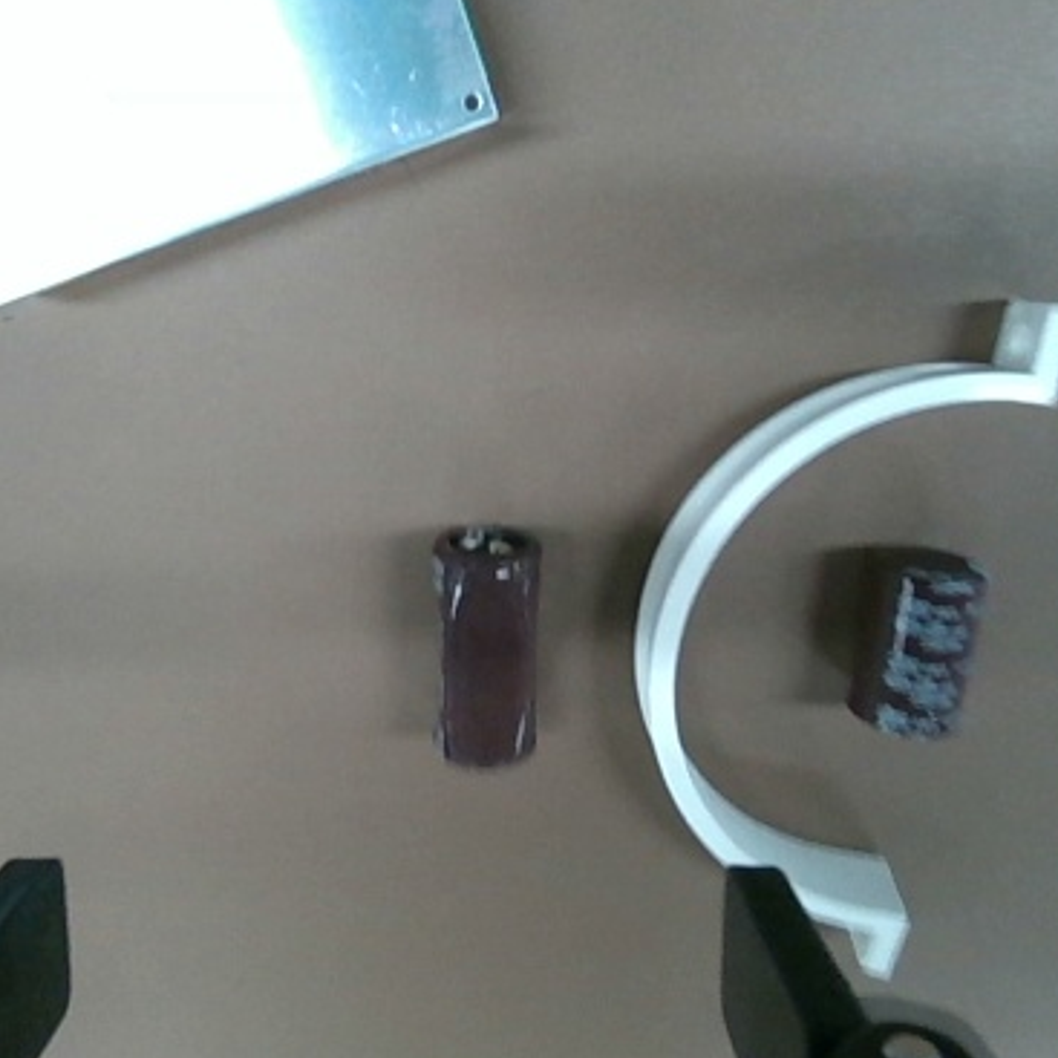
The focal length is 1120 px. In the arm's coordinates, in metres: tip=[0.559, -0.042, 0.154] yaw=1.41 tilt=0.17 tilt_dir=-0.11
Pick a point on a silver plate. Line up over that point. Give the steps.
Silver plate: at (139, 21)
Going straight down, the gripper lands at: (423, 577)
Gap right in the image ≈ -0.056 m
Gap up in the image ≈ 0.142 m
Image right, in the arm's axes = (cos(yaw), sin(yaw)) = (cos(1.41), sin(1.41)) = (0.160, 0.987)
Image up, in the arm's axes = (-sin(yaw), cos(yaw)) = (-0.987, 0.160)
Move = gap right · image right + gap up · image up = -0.056 · (0.160, 0.987) + 0.142 · (-0.987, 0.160) = (-0.149, -0.033) m
Goal = tip + move = (0.559, -0.042) + (-0.149, -0.033) = (0.410, -0.075) m
Distance to move = √((-0.149)² + (-0.033)²) = 0.153 m
Lined up to begin with (within 0.02 m)? 0.153 ≥ 0.02, so no
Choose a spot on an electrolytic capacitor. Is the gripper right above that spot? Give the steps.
Electrolytic capacitor: at (485, 563)
Going straight down, the gripper lands at: (423, 577)
Gap right in the image ≈ 0.016 m
Gap up in the image ≈ 0.012 m
Image right, in the arm's axes = (cos(yaw), sin(yaw)) = (cos(1.41), sin(1.41)) = (0.160, 0.987)
Image up, in the arm's axes = (-sin(yaw), cos(yaw)) = (-0.987, 0.160)
Move = gap right · image right + gap up · image up = 0.016 · (0.160, 0.987) + 0.012 · (-0.987, 0.160) = (-0.009, 0.018) m
Goal = tip + move = (0.559, -0.042) + (-0.009, 0.018) = (0.550, -0.024) m
Distance to move = √((-0.009)² + 0.018²) = 0.02012 m
Lined up (within 0.02 m)? 0.02012 ≥ 0.02, so no
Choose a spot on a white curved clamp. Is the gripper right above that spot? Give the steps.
White curved clamp: at (843, 886)
Going straight down, the gripper lands at: (423, 577)
Gap right in the image ≈ 0.120 m
Gap up in the image ≈ -0.093 m
Image right, in the arm's axes = (cos(yaw), sin(yaw)) = (cos(1.41), sin(1.41)) = (0.160, 0.987)
Image up, in the arm's axes = (-sin(yaw), cos(yaw)) = (-0.987, 0.160)
Move = gap right · image right + gap up · image up = 0.120 · (0.160, 0.987) + (-0.093) · (-0.987, 0.160) = (0.111, 0.104) m
Goal = tip + move = (0.559, -0.042) + (0.111, 0.104) = (0.670, 0.062) m
Distance to move = √(0.111² + 0.104²) = 0.152 m
Lined up (within 0.02 m)? 0.152 ≥ 0.02, so no
